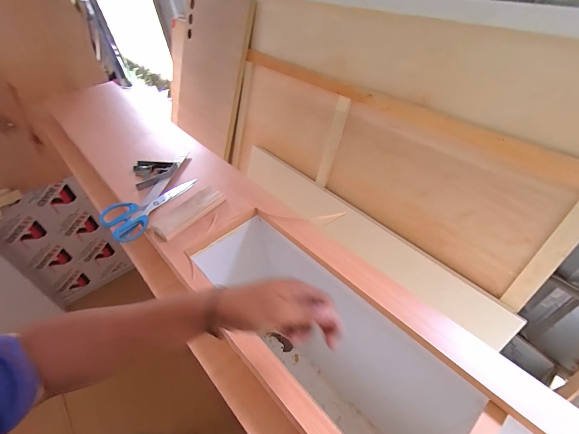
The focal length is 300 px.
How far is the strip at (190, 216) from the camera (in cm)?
61.3
